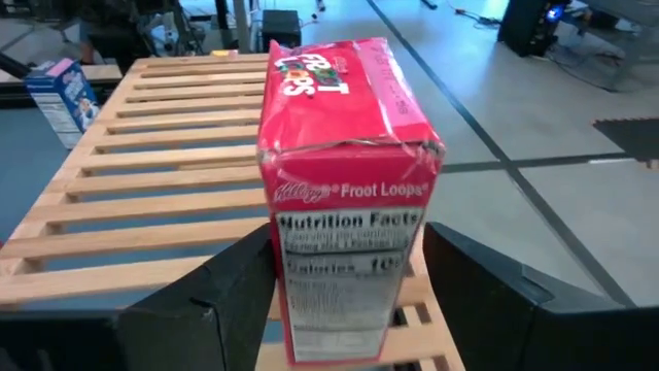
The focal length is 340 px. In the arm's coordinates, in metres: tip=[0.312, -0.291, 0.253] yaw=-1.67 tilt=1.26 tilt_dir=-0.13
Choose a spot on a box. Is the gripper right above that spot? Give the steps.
Box: pixel (351, 147)
Spot straight below the gripper: (359, 237)
Gap right in the picture ≈ -0.008 m
Gap up in the picture ≈ -0.012 m (as if seen from straight overhead; perspective puts the point's pixel above the landing spot)
Picture right, in the arm's axes = (cos(yaw), sin(yaw)) = (cos(-1.67), sin(-1.67)) = (-0.099, -0.995)
Picture up, in the arm's axes = (-sin(yaw), cos(yaw)) = (0.995, -0.099)
Move = gap right * picture right + gap up * picture up = -0.008 * (-0.099, -0.995) + (-0.012) * (0.995, -0.099) = (-0.011, 0.009) m
Target = tip + move = (0.312, -0.291) + (-0.011, 0.009) = (0.301, -0.282) m
Distance to move = sqrt((-0.011)^2 + 0.009^2) = 0.014 m
Lined up (within 0.02 m)? 0.014 < 0.02, so yes
